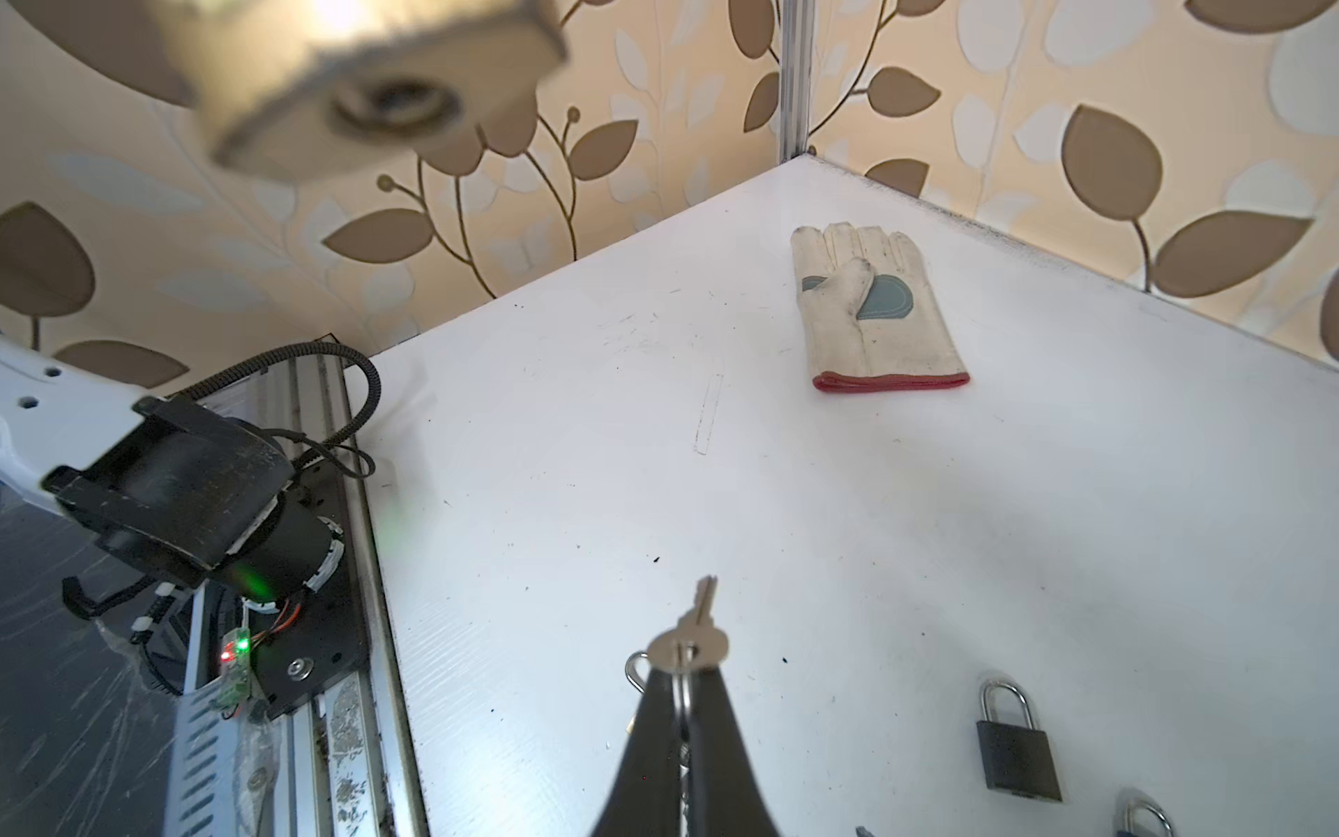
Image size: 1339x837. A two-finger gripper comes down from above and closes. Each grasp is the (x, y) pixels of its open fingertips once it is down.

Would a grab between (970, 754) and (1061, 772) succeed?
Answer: Yes

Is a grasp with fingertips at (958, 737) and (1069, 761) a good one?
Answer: Yes

